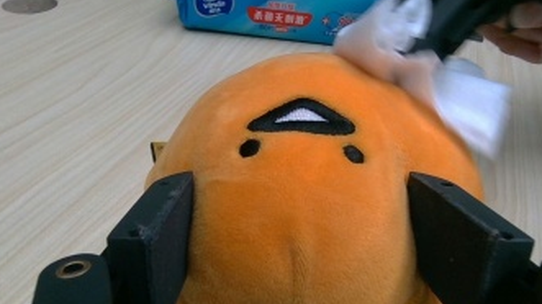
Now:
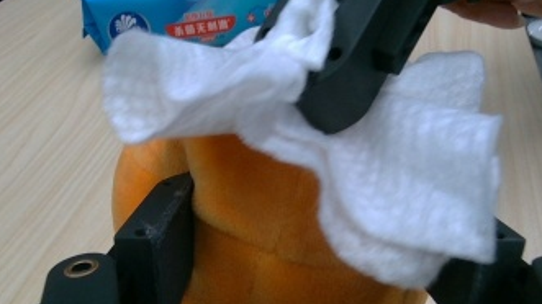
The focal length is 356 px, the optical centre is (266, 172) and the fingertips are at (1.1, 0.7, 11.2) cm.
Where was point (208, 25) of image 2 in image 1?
[286, 17]
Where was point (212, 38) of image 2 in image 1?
[284, 30]
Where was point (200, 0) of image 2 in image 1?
out of view
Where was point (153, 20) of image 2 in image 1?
out of view
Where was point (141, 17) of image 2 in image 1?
out of view
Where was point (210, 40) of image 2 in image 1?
[283, 31]
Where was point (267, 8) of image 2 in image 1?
[344, 15]
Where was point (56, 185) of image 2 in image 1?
[126, 115]
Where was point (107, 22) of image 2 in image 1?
out of view
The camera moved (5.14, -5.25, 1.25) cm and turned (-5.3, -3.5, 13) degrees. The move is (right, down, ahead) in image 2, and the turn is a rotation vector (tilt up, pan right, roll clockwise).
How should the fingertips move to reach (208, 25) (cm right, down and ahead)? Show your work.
In image 1: (286, 17)
Lens distortion: small
With the camera's turn undone = (286, 17) rotated by (5.3, 3.5, -13) degrees = (268, -27)
Shift in x = 268 - 208 = 60 px
Pixels from centre = 268 - 266 = 2 px
Depth = (focal length * move right - pixels from centre * move ahead) / shift = (356 * 5.14 - 2 * 1.25) / 60 = (1829.84 - 2.5) / 60 = 1827.34 / 60 = 30.5 cm
Right of the camera = (x - centre x) * depth / focal length = (208 - 266) * 30.5 / 356 = -5.0 cm
Down from the camera = (y - centre y) * depth / focal length = (25 - 172) * 30.5 / 356 = -12.6 cm
From the fingertips = (right, down, depth) - fingertips = (-5.0, -12.6, 30.5) - (1.1, 0.7, 11.2) = (-6.1, -13.3, 19.3) cm
Between the fingers? no
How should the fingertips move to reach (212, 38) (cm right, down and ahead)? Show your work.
In image 1: (284, 30)
Lens distortion: small
With the camera's turn undone = (284, 30) rotated by (5.3, 3.5, -13) degrees = (269, -13)
Shift in x = 269 - 212 = 57 px
Pixels from centre = 269 - 266 = 3 px
Depth = (focal length * move right - pixels from centre * move ahead) / shift = (356 * 5.14 - 3 * 1.25) / 57 = (1829.84 - 3.75) / 57 = 1826.09 / 57 = 32.0 cm
Right of the camera ≈ -5.0 cm
Down from the camera ≈ -12.2 cm
From the fingertips = (right, down, depth) - fingertips = (-5.0, -12.2, 32.0) - (1.1, 0.7, 11.2) = (-6.1, -12.9, 20.8) cm
Between the fingers? no
